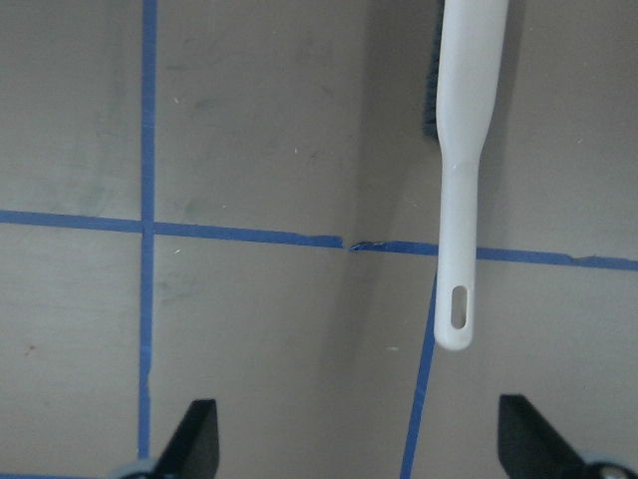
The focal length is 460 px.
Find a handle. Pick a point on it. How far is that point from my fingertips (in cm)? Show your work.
Where the fingertips would meet: pixel (355, 407), depth ≈ 16.0 cm
Handle: pixel (457, 235), depth ≈ 30.8 cm
Ahead = object depth - fingertip depth = 30.8 - 16.0 = 14.8 cm
Right of the fingertips ≈ 7.9 cm
Down from the fingertips ≈ -6.2 cm
Straight-line distance = sqrt(ahead^2 + right^2 + down^2) = sqrt(14.8^2 + 7.9^2 + (-6.2)^2) = 17.9 cm
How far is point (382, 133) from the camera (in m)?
0.352
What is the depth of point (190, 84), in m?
0.337
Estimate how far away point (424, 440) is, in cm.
42.2
